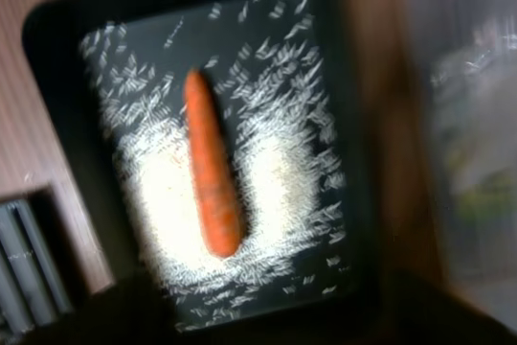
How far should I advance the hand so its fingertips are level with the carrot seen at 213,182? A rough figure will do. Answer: Something like 5 inches.
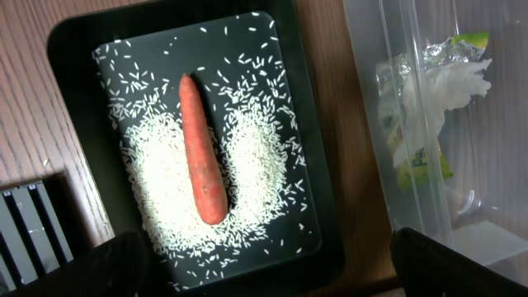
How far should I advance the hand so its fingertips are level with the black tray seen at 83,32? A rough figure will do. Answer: Something like 6 inches.
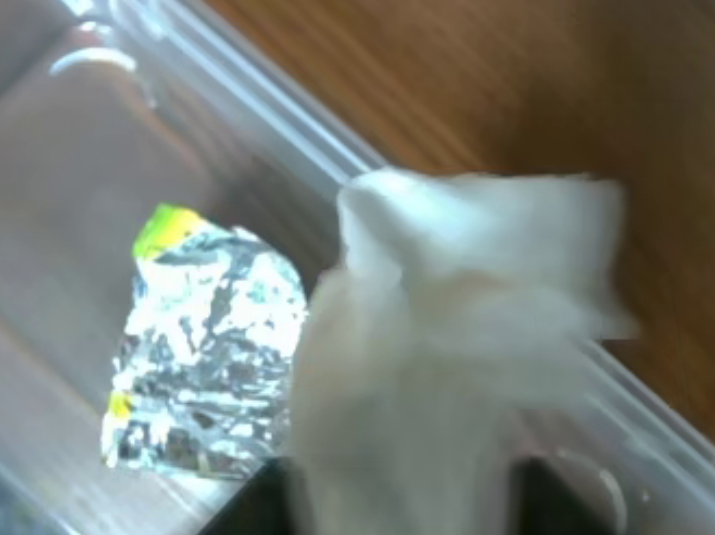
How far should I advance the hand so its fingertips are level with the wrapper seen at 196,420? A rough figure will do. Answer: Something like 4 inches.
